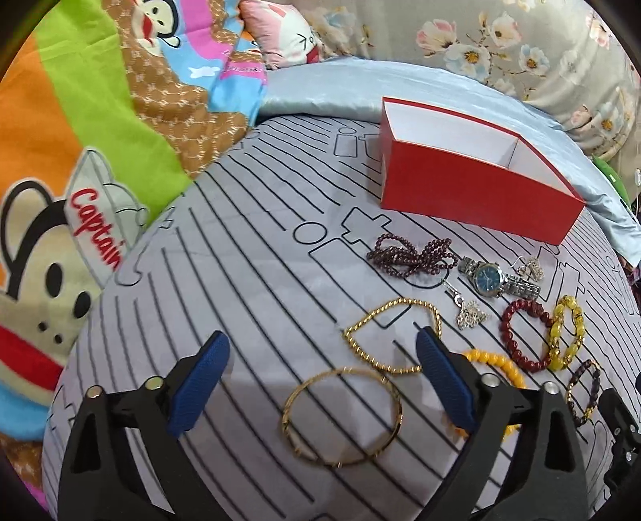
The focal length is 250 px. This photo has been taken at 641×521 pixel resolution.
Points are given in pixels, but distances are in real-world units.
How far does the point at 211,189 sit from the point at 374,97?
325 mm

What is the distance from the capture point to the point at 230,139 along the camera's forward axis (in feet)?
1.08

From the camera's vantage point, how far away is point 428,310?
0.15m

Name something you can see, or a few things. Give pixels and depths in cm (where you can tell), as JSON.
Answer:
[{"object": "open red box", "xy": [473, 200], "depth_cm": 17.9}, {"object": "cartoon blanket", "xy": [80, 160]}, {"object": "gold bead bracelet", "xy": [401, 301]}, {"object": "watch", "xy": [487, 277], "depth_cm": 14.9}, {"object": "yellow bead bracelet", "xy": [497, 361]}, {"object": "gold bangle", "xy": [341, 464]}]

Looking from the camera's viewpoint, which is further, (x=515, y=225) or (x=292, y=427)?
(x=515, y=225)

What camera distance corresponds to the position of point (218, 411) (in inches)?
4.19

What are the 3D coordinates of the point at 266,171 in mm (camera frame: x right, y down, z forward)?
(-58, -96, 248)

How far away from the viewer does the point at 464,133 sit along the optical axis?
279mm

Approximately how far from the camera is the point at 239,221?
0.646 feet

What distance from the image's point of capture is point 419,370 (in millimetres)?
121

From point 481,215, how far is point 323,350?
180mm

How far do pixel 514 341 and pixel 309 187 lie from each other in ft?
0.71

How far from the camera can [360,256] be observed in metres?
0.17

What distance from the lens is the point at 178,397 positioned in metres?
0.06

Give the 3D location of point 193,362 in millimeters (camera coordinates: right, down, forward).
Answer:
(-51, 41, 83)

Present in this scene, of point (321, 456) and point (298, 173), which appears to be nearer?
point (321, 456)

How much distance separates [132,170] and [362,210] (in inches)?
8.89

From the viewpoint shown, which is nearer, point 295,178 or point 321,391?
point 321,391
